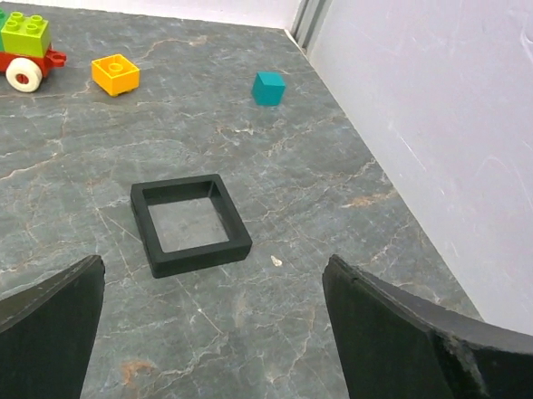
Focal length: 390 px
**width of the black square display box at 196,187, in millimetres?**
70 millimeters, roughly.

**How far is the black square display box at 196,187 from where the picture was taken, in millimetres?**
Roughly 299 millimeters.

